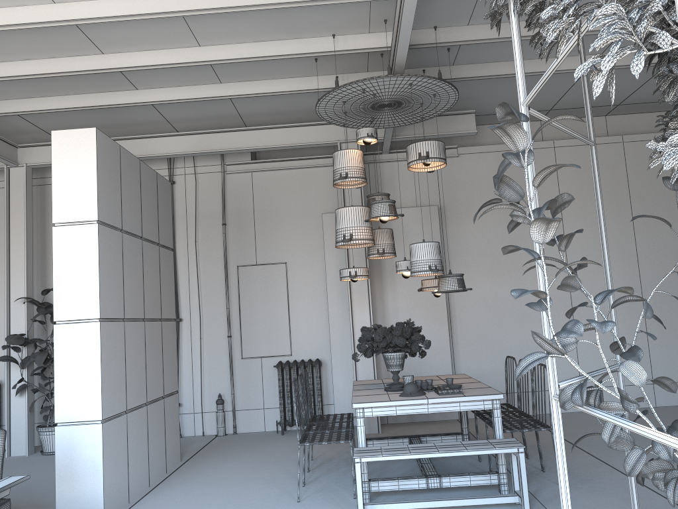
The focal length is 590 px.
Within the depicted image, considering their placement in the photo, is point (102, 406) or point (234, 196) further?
point (234, 196)

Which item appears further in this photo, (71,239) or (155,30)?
(155,30)

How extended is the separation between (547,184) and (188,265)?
17.5ft

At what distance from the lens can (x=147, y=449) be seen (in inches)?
224

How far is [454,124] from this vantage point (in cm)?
798

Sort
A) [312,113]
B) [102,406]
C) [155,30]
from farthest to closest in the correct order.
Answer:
[312,113], [155,30], [102,406]

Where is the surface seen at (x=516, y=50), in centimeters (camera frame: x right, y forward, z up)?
(70, 231, 80)

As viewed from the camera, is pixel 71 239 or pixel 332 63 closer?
pixel 71 239

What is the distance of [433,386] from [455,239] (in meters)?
3.41

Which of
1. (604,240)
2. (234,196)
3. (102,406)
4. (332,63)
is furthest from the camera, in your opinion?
(234,196)

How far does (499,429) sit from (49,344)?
6603 millimetres

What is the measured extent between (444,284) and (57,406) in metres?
3.52

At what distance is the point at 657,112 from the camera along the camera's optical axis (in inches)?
355

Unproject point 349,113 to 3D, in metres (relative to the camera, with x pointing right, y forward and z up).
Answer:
(0.12, 6.29, 1.51)

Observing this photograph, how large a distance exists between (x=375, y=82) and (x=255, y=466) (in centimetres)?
410

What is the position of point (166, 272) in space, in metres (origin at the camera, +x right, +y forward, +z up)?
(-1.95, 6.63, -0.20)

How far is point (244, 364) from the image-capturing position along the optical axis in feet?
27.4

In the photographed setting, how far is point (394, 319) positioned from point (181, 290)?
3.09 meters

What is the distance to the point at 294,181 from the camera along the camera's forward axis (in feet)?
28.3

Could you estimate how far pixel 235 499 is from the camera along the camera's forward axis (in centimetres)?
507

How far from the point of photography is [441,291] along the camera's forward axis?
562 centimetres

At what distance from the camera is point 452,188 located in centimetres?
853

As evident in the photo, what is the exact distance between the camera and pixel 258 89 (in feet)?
22.6
